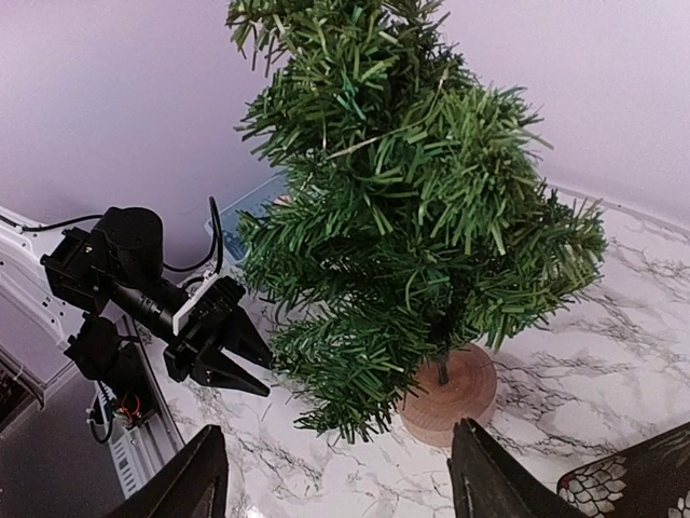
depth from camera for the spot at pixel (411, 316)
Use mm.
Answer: Depth: 201 mm.
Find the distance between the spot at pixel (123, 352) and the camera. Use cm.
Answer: Approximately 53.2 cm.
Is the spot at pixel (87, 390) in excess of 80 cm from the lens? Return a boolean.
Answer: False
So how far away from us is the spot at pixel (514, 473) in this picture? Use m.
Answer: About 0.063 m.
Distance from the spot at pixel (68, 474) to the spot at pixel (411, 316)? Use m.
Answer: Best guess: 0.637 m.
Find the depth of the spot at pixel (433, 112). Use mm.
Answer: The depth is 141 mm.
